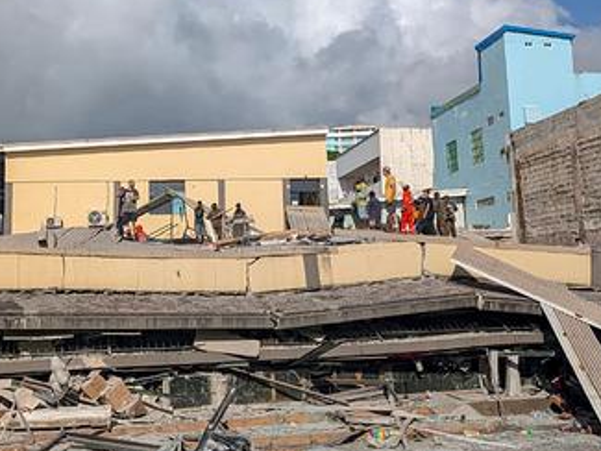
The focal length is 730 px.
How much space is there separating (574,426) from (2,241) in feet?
50.2

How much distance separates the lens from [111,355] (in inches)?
460

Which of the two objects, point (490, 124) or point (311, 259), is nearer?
point (311, 259)

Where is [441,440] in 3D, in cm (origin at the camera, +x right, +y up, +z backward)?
(193, -301, -1068)

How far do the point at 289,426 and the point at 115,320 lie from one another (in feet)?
10.6

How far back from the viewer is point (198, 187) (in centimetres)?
2552

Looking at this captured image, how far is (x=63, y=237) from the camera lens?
19.9m

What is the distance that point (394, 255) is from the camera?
14647mm

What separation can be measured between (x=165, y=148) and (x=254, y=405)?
15.2 m

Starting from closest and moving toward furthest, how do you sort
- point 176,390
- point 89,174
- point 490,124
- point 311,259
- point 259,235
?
point 176,390 → point 311,259 → point 259,235 → point 89,174 → point 490,124

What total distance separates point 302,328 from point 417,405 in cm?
221

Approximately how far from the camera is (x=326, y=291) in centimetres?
1416

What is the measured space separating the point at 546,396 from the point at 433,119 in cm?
2680

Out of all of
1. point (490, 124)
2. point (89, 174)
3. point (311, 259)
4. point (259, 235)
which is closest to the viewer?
point (311, 259)

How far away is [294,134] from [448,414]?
15468 mm

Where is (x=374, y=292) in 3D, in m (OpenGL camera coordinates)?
(1.31, -1.22, -13.68)

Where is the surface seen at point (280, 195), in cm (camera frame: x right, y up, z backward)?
(-75, 108, -2583)

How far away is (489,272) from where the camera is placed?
13.8 m

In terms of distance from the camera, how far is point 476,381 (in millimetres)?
13332

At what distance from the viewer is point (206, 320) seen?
479 inches

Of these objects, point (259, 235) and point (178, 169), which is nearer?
point (259, 235)

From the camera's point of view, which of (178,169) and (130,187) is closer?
(130,187)

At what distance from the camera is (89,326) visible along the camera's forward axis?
11580 mm
